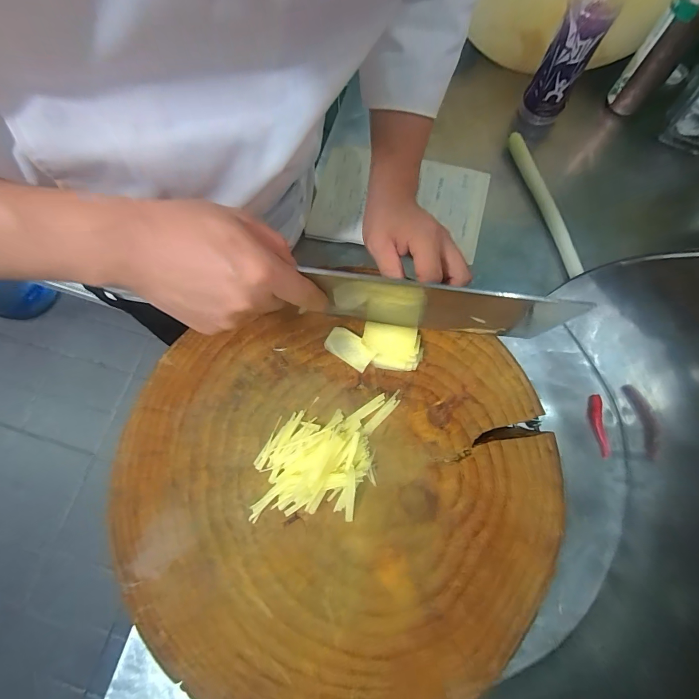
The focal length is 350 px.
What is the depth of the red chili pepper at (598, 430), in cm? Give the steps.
Edge pixels: (593, 394), (604, 458)
True span ≈ 8.5 cm
Span in the image = √((604 - 593)² + (458 - 394)²) = 65 px
Distance from the camera = focal length × true span / span in the image = 350 × 8.5 / 65 = 45.8 cm
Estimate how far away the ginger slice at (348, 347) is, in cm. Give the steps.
Edge pixels: (328, 334), (370, 363)
True span ≈ 5.2 cm
Span in the image = √((370 - 328)² + (363 - 334)²) = 51 px
Distance from the camera = focal length × true span / span in the image = 350 × 5.2 / 51 = 35.7 cm
